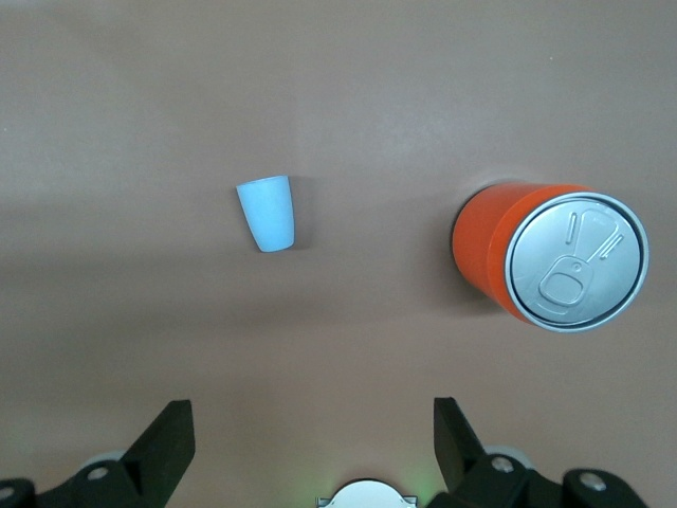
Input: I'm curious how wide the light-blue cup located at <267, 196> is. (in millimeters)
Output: 69 mm
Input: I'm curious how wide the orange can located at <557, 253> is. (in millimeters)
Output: 167 mm
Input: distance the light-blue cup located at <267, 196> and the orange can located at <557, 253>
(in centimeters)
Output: 38.2 cm
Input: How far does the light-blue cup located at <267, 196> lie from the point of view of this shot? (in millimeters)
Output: 584 mm
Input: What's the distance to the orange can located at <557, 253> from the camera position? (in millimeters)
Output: 469 mm
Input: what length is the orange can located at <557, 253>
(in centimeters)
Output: 24.9 cm
